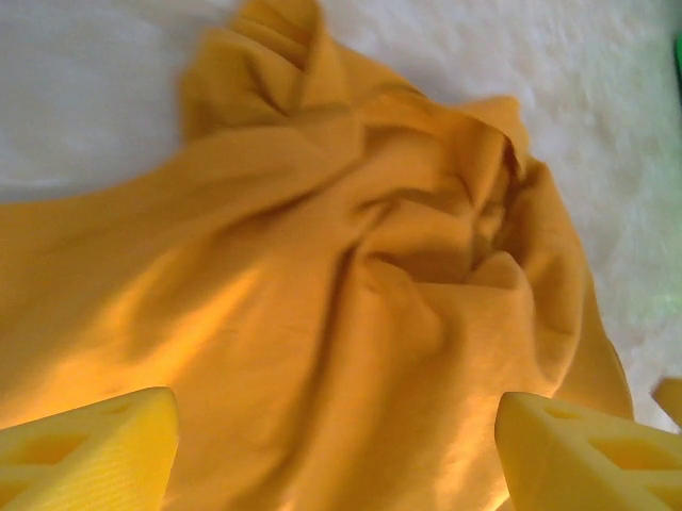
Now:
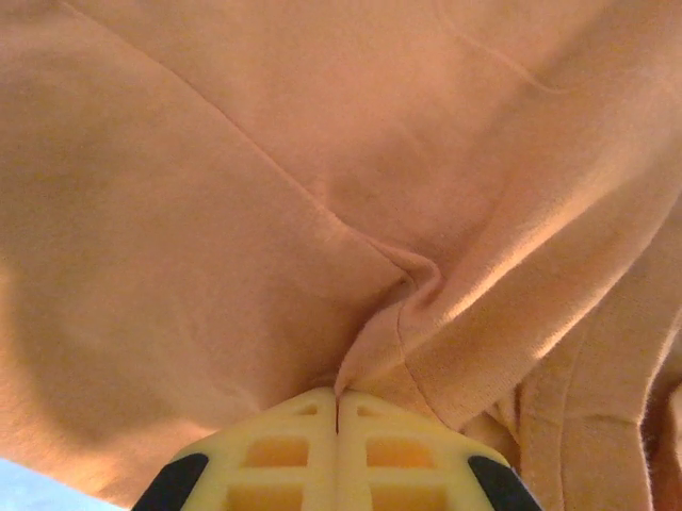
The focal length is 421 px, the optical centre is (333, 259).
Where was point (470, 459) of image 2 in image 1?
on the gripper
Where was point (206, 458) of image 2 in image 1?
on the gripper
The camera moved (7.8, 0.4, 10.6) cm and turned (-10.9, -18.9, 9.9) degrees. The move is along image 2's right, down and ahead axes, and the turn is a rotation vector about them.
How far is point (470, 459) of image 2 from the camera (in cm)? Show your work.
Match in image 1: it moves with the camera, so can't triangulate
Estimated depth ≈ 6.4 cm
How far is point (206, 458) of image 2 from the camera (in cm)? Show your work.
Match in image 1: it moves with the camera, so can't triangulate
Estimated depth ≈ 6.4 cm
